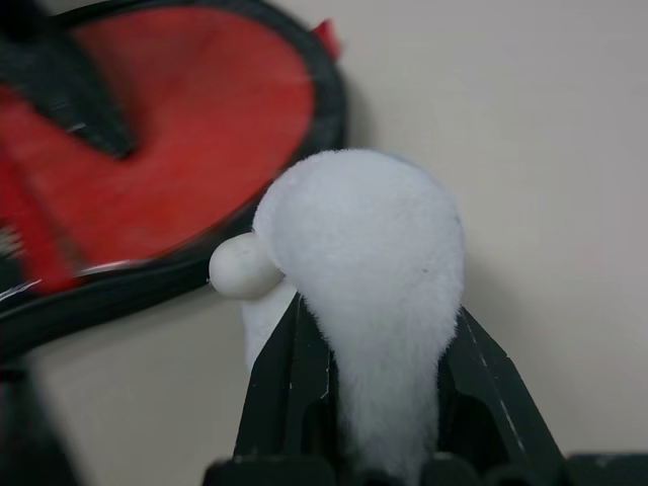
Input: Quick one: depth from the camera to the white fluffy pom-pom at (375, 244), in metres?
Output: I'd estimate 0.07m.
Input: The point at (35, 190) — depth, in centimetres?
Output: 16cm from the camera.
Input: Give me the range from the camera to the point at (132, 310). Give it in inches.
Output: About 6in.
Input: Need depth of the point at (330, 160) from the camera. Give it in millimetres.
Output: 78mm or so.
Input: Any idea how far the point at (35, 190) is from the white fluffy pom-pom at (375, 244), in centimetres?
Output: That's roughly 16cm.
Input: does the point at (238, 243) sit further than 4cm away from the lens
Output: yes
